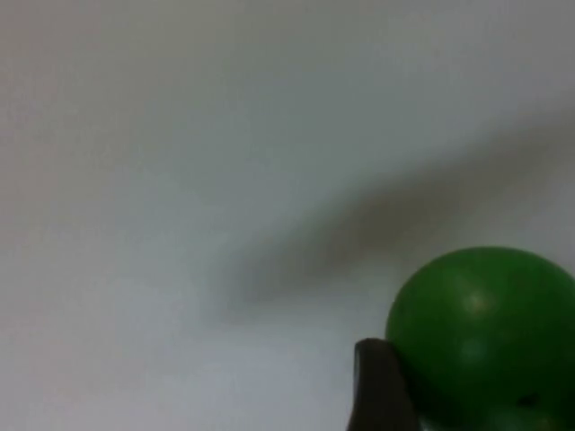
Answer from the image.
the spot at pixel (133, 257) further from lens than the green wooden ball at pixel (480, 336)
yep
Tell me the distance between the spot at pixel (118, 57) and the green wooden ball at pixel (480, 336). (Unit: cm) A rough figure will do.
10 cm
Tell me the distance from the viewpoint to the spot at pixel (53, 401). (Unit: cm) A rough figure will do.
15 cm
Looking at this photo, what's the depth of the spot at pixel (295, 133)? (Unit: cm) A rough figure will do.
13 cm
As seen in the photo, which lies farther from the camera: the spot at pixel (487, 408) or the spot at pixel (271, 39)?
the spot at pixel (271, 39)
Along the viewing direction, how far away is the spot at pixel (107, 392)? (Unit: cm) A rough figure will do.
15 cm
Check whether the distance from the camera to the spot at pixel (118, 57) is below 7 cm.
nope
